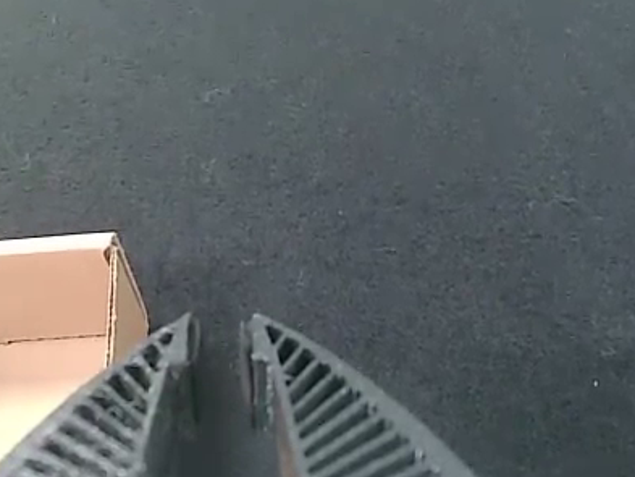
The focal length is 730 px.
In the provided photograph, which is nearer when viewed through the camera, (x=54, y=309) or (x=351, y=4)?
(x=54, y=309)

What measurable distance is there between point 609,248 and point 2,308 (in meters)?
0.21

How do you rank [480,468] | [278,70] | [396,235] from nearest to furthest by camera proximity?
[480,468] → [396,235] → [278,70]

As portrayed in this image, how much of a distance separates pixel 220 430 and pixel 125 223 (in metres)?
0.10

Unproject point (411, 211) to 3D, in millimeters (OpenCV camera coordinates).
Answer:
(37, -11, 289)

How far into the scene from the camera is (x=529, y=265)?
10.68 inches

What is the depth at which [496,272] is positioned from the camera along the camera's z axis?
0.27 m

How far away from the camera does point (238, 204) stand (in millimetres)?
294

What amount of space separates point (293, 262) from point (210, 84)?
0.362 feet

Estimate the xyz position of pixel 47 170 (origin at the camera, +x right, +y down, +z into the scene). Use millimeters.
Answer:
(-116, -29, 309)

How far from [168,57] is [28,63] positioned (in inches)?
2.78

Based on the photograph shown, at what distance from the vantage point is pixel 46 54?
0.36 meters

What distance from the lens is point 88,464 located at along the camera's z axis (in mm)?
102

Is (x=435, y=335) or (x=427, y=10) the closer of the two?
(x=435, y=335)

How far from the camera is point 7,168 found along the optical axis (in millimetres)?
311

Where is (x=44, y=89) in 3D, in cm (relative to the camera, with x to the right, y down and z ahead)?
(-13.0, -7.1, 34.3)

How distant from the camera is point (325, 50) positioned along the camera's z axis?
1.146ft

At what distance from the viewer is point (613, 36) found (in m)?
0.34

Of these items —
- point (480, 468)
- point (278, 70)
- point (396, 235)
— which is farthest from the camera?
point (278, 70)

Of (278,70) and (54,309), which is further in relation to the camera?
(278,70)

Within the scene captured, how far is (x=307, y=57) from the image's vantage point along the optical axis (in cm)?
34.8

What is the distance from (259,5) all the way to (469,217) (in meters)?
0.17

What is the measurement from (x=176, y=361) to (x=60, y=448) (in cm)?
3.2
